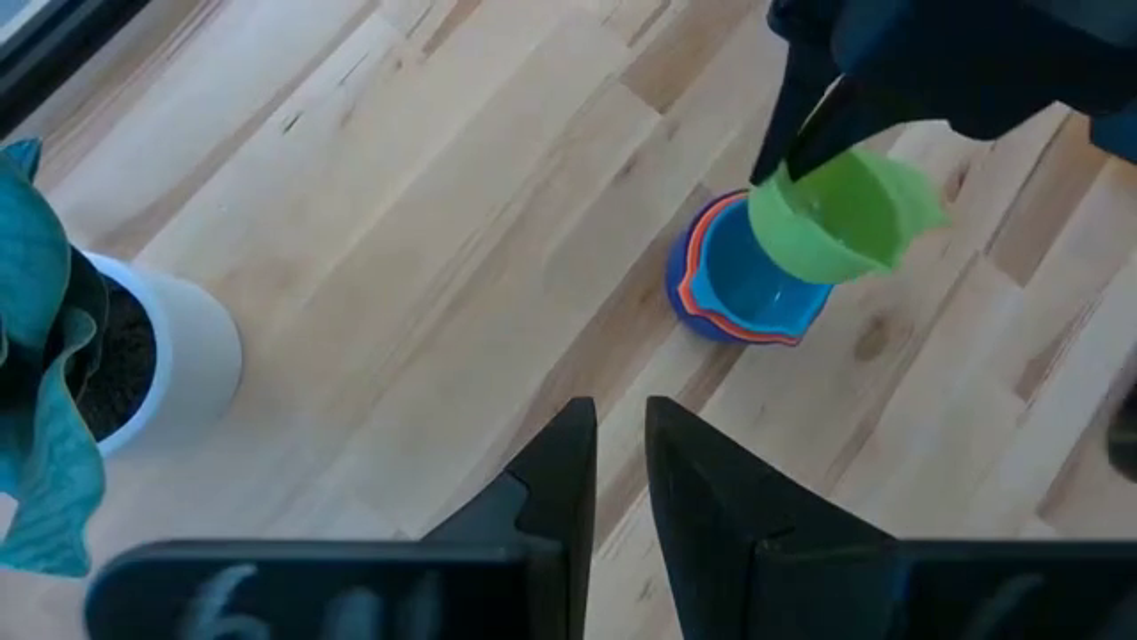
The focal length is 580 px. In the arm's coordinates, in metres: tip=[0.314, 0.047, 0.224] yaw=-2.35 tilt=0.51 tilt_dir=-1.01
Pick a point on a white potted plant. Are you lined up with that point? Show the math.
White potted plant: at (119, 344)
Where the gripper would land: (540, 415)
Gap right in the image ≈ -0.195 m
Gap up in the image ≈ 0.032 m
Image right, in the arm's axes = (cos(yaw), sin(yaw)) = (cos(-2.35), sin(-2.35)) = (-0.703, -0.711)
Image up, in the arm's axes = (-sin(yaw), cos(yaw)) = (0.711, -0.703)
Move = gap right × image right + gap up × image up = -0.195 × (-0.703, -0.711) + 0.032 × (0.711, -0.703) = (0.160, 0.116) m
Goal = tip + move = (0.314, 0.047) + (0.160, 0.116) = (0.474, 0.163) m
Length of the move = √(0.160² + 0.116²) = 0.198 m
Lined up (within 0.02 m)? 0.198 ≥ 0.02, so no
